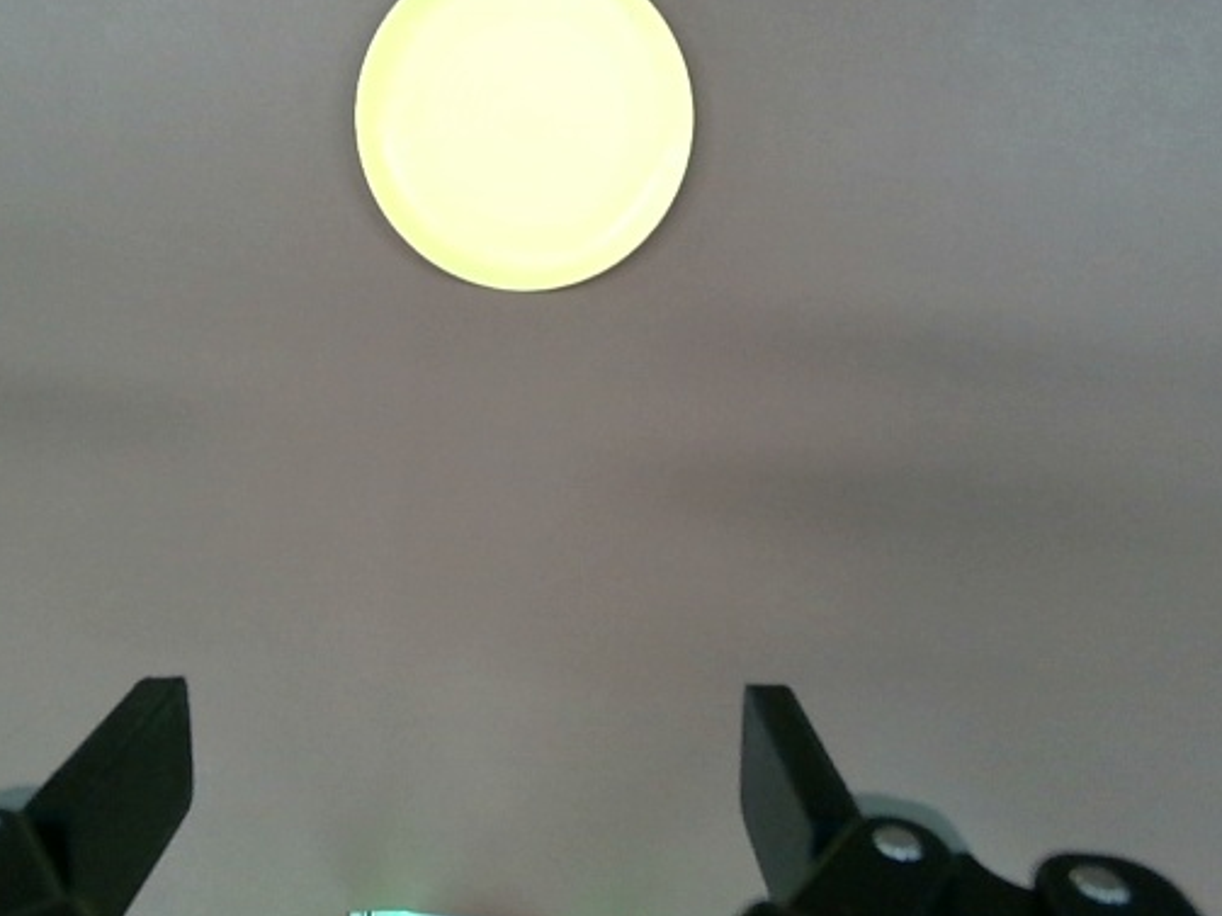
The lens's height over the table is 0.54 meters.
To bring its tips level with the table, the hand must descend 0.40 meters.
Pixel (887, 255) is 0.00 meters above the table.
